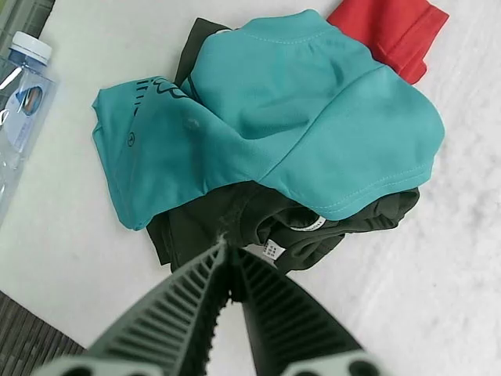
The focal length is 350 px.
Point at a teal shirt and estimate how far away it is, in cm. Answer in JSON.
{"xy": [305, 117], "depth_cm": 21.7}
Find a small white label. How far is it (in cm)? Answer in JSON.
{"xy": [274, 250], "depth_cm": 27.1}
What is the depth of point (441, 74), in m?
0.27
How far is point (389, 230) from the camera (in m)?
0.27
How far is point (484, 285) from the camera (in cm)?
25.4
